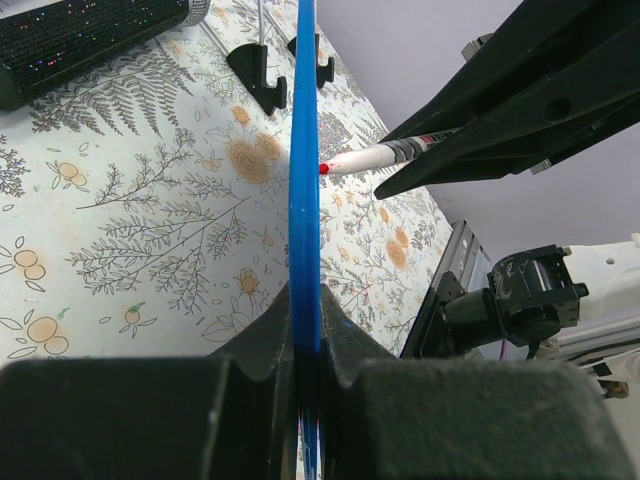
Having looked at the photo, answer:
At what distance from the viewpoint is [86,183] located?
0.231 m

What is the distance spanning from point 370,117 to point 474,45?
420 millimetres

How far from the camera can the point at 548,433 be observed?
0.097 ft

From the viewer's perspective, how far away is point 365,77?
26.81 inches

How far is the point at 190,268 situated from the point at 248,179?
11.2 centimetres

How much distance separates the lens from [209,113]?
0.340 m

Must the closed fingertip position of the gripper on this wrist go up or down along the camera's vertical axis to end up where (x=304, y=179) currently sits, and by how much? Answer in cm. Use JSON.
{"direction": "up", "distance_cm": 3.1}

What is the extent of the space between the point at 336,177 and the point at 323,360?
0.378 metres

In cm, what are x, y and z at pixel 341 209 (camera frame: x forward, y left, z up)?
(43.0, -3.2, 3.7)

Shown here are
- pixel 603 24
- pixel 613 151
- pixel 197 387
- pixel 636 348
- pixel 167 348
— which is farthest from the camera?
pixel 636 348

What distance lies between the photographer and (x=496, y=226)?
0.691 meters

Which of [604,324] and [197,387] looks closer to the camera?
[197,387]

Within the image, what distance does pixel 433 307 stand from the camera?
18.65 inches

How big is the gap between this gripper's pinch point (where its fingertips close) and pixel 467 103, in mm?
105

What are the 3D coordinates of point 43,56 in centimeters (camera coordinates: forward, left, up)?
(21.1, 14.6, 10.2)

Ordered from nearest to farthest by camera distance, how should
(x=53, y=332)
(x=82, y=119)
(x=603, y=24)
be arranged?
1. (x=603, y=24)
2. (x=53, y=332)
3. (x=82, y=119)

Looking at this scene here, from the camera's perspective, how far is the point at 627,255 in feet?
1.208

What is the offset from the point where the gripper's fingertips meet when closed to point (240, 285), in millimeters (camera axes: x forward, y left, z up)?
(132, 50, -12)

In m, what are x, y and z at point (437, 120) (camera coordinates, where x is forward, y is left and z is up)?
(0.172, -0.055, 0.054)

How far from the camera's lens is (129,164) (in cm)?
25.8

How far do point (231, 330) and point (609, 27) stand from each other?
242 millimetres

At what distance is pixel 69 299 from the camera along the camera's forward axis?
0.648 ft

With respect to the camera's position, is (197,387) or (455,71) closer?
(197,387)

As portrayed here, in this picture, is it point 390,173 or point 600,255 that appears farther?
point 390,173

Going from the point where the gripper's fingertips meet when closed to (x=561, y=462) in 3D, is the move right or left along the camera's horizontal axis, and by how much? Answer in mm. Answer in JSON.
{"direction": "right", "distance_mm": 20}

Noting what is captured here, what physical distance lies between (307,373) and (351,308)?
0.913 feet
